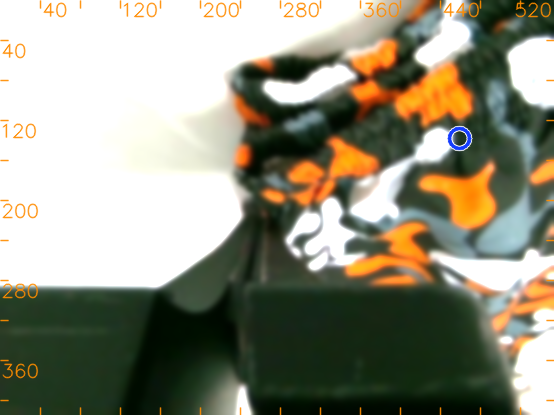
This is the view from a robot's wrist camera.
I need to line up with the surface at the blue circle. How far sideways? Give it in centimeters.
right by 6.7 cm
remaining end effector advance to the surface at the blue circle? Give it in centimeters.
~1.5 cm
